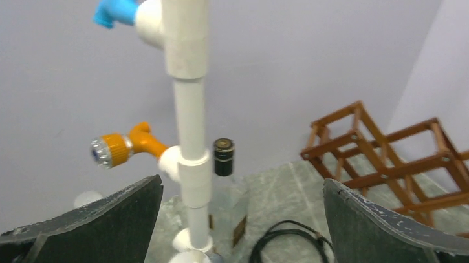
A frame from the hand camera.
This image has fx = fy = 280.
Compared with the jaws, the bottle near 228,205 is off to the left.
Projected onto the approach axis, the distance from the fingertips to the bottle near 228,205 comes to 11.9 cm.
